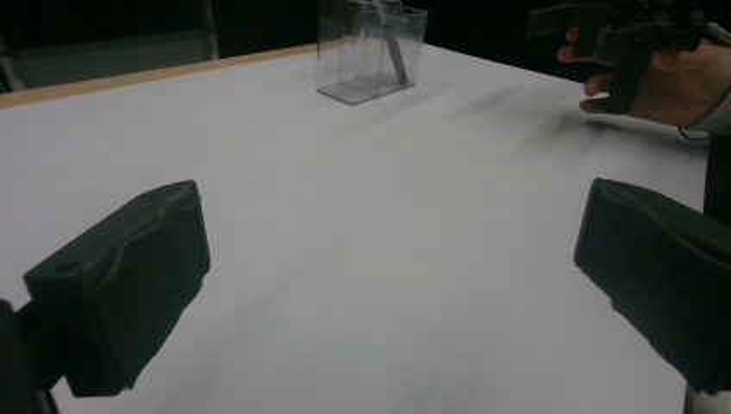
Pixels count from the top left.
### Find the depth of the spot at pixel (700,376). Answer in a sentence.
It's roughly 6.1cm from the lens.

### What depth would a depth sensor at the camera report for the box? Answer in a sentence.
It's roughly 38.7cm from the lens.

